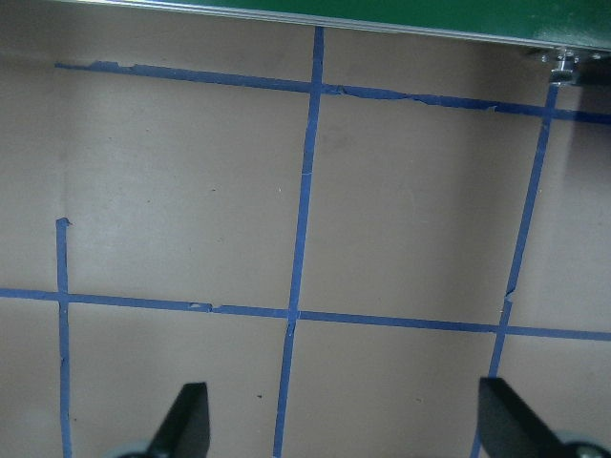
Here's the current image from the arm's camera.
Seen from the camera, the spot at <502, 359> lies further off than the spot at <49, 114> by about 8.3 cm.
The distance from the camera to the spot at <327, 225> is 46.8 cm.
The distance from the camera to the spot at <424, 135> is 45.0 cm.
